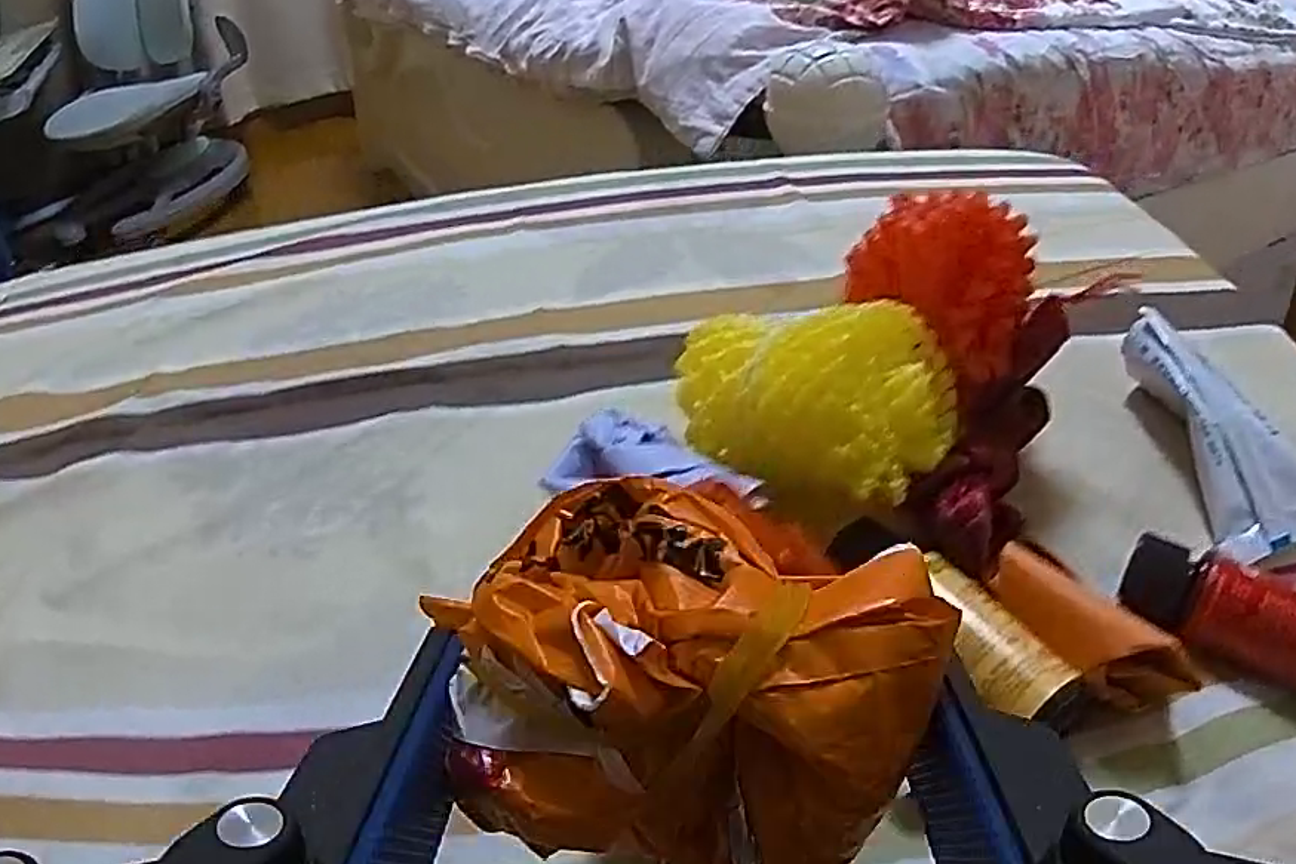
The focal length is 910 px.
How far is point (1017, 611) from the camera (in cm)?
18.8
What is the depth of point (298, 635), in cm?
21.4
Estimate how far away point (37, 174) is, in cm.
213.2
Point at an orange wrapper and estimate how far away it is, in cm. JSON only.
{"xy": [687, 704], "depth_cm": 8.4}
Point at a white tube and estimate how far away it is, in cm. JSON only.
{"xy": [1264, 503], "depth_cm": 22.0}
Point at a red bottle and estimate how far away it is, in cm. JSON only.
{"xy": [1247, 617], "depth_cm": 18.2}
